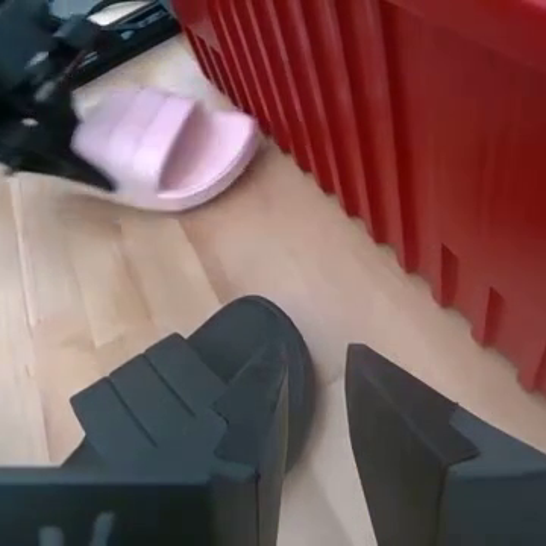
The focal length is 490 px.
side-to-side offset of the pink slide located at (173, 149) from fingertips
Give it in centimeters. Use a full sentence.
Lining my fingers up with the pink slide located at (173, 149) takes a sideways move of 9.0cm to the left.
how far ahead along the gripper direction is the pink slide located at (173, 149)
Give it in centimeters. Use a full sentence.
Along where the gripper points, the separation between its tips and the pink slide located at (173, 149) is 29.1cm.
